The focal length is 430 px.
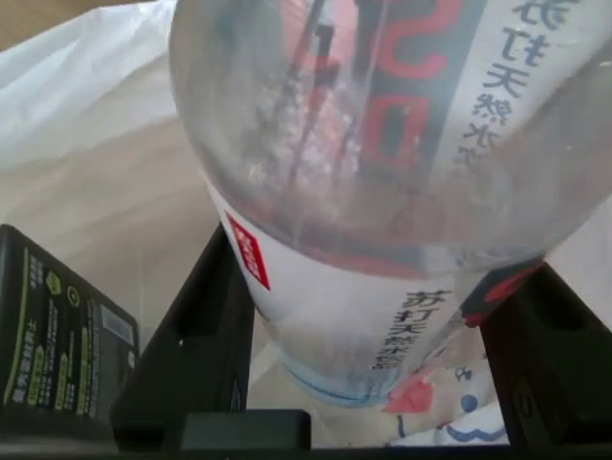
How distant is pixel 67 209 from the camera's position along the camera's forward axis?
0.288 m

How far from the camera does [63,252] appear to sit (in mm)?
272

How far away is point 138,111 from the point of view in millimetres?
328

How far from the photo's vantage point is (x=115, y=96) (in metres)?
0.337

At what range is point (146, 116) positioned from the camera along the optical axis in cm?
32.4

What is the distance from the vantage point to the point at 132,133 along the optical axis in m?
0.317

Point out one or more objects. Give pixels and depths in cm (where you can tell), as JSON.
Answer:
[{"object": "shopping bag", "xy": [48, 137], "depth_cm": 32.1}, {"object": "dark container", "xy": [35, 335]}]

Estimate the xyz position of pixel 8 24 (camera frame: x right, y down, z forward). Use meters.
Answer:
(-0.269, -0.186, 0.388)

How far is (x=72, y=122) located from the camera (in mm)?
327

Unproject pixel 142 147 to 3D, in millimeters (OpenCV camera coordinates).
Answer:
(-118, -61, 311)

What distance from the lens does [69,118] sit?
330mm
